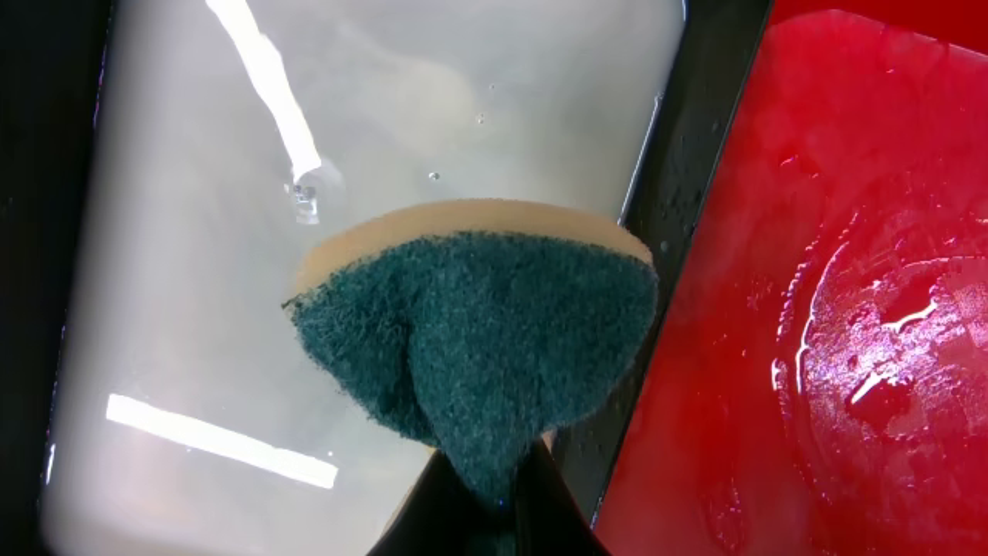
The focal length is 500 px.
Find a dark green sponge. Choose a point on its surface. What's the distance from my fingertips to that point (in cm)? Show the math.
Where the fingertips would meet: pixel (490, 457), depth ≈ 9.5 cm
Dark green sponge: pixel (474, 331), depth ≈ 7.4 cm
Ahead = object depth - fingertip depth = 7.4 - 9.5 = -2.1 cm
Right of the fingertips ≈ -0.2 cm
Down from the fingertips ≈ -2.6 cm
Distance = √(ahead² + right² + down²) = √((-2.1)² + (-0.2)² + (-2.6)²) = 3.3 cm
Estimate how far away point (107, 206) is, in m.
0.16
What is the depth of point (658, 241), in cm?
14.6
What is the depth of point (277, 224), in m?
0.17
